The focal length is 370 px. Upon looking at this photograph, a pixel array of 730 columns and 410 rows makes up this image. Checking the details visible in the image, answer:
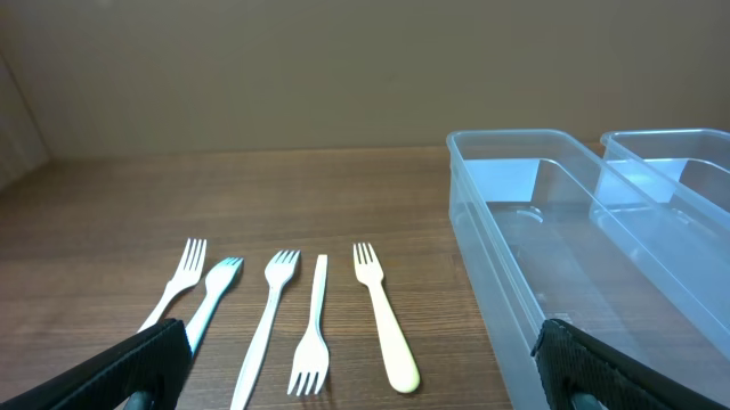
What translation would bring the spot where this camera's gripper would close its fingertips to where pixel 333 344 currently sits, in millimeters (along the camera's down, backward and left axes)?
(76, -197, 25)

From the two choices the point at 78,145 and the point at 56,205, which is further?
the point at 78,145

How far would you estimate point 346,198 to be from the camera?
1.587ft

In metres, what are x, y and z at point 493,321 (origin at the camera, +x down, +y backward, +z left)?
(0.087, -0.277, -0.095)

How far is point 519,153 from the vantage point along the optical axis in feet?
1.340

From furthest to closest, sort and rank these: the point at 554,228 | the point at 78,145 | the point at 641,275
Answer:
the point at 78,145 → the point at 554,228 → the point at 641,275

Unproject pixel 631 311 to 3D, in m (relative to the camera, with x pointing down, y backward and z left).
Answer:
(0.090, -0.313, -0.226)

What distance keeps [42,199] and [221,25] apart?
0.346 m

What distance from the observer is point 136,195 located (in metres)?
0.508

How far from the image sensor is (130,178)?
553 millimetres

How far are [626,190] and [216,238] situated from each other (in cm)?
41.0

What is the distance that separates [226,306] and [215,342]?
38 millimetres

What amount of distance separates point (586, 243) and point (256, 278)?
1.131ft

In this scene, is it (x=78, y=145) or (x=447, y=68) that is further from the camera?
(x=78, y=145)

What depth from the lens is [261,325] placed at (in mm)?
310

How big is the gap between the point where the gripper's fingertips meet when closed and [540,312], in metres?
0.126

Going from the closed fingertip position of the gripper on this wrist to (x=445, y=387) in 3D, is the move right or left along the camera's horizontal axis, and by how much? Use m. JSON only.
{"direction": "right", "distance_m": 0.057}

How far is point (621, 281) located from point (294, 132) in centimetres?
48.7

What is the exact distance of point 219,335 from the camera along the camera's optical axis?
11.91 inches

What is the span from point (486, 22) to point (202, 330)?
527mm

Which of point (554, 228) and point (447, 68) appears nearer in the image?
point (554, 228)

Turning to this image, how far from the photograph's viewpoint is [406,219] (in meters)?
0.441

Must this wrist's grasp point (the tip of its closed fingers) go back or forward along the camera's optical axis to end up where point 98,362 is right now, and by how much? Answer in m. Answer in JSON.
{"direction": "back", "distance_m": 0.027}

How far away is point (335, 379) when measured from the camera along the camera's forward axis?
0.267 meters

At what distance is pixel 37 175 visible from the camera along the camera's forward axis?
22.45 inches

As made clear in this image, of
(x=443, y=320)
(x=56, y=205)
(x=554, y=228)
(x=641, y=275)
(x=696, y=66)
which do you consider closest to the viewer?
(x=443, y=320)

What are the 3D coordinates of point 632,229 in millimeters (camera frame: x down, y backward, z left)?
(21, -323, -234)
